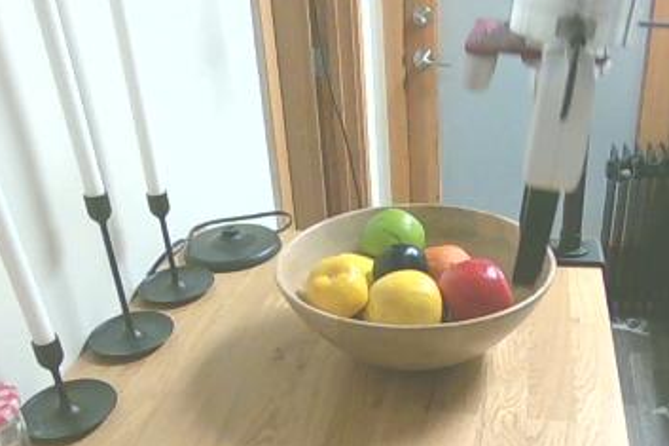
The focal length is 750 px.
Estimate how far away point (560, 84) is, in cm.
46.1
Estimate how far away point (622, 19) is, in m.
0.490
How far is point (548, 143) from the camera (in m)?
0.475
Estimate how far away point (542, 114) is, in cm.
46.9
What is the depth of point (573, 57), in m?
0.444
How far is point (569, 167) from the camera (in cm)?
48.0
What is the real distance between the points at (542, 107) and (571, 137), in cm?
2.6
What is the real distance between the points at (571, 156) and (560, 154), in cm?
0.7
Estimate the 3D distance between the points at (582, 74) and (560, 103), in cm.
2.1
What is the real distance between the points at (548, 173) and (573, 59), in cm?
7.4
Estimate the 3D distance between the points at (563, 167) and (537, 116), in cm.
3.7
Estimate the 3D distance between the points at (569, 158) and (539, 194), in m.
0.061
